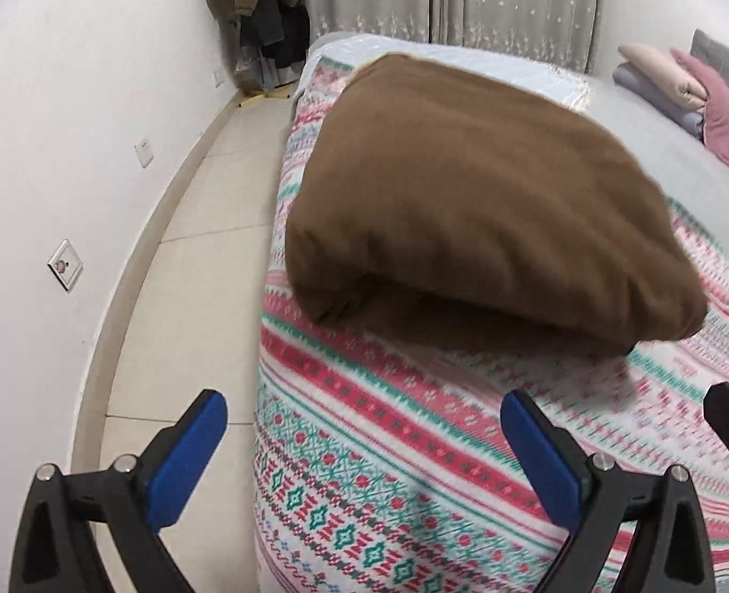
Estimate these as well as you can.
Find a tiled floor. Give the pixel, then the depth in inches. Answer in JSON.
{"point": [189, 233], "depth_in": 38}
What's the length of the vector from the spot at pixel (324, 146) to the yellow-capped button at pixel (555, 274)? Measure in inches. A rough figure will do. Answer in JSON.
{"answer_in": null}
